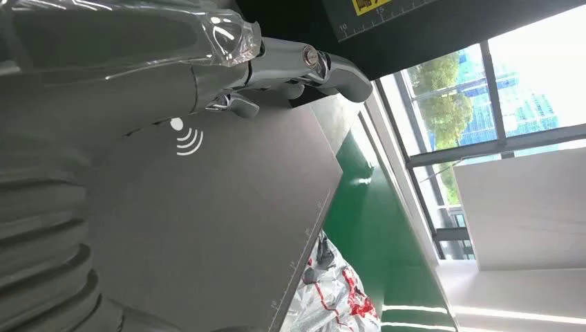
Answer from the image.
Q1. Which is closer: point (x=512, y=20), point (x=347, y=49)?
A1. point (x=512, y=20)

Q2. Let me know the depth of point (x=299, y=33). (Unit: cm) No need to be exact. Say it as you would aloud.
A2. twenty-eight centimetres

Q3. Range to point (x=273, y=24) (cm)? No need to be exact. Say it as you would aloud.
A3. twenty-nine centimetres

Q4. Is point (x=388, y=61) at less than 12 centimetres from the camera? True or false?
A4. false

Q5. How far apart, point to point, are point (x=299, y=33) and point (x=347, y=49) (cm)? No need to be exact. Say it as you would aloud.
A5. five centimetres

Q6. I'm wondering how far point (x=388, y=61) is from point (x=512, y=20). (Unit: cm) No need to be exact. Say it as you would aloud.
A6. nine centimetres

